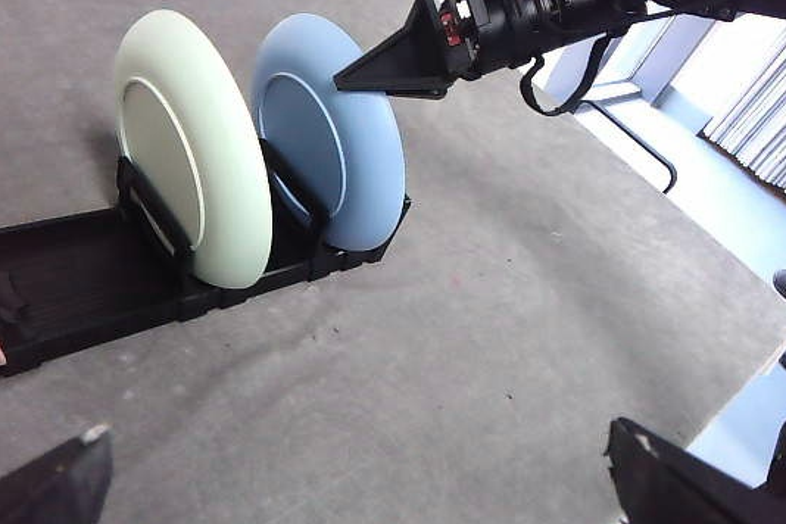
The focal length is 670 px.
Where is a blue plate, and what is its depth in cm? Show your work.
Position in the image: (339, 140)
Edges: (274, 28), (390, 235)
Apparent span = √((390 - 274)² + (235 - 28)²) = 237 px
Real span ≈ 18.3 cm
Distance from the camera = focal length · real span / apparent span = 670 · 18.3 / 237 = 51.7 cm
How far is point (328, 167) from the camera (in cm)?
51.3
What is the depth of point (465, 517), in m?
0.489
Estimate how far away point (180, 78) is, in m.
0.403
